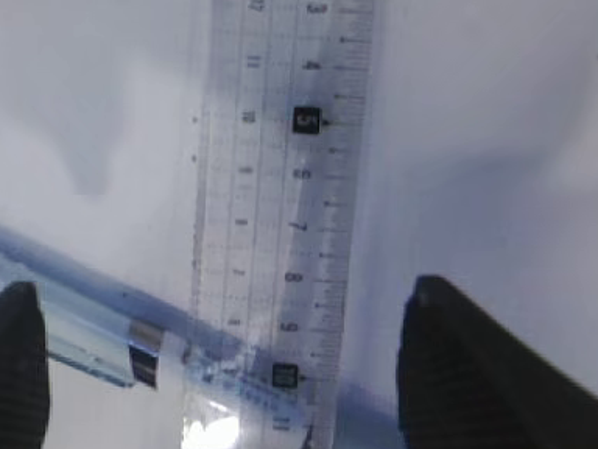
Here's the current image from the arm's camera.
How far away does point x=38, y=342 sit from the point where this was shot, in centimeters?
Roughly 11.2 centimeters.

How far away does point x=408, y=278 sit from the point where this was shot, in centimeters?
Roughly 15.7 centimeters.

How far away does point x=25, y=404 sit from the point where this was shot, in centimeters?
Roughly 10.7 centimeters.

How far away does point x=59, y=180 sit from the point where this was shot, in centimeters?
Roughly 14.9 centimeters.

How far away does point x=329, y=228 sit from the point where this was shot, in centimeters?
Roughly 15.0 centimeters.

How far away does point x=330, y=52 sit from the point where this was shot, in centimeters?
Roughly 13.7 centimeters.

